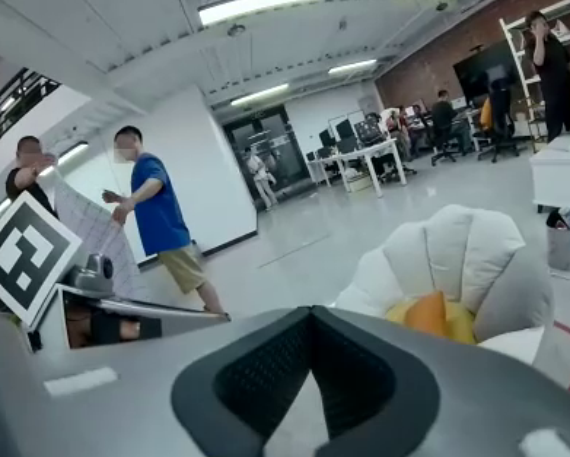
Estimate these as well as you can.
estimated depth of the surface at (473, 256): 0.6 m
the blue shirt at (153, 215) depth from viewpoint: 1.5 m
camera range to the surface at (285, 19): 2.2 m
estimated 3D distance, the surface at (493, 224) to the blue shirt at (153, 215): 1.9 m
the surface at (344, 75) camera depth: 4.4 m
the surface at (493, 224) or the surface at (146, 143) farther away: the surface at (146, 143)
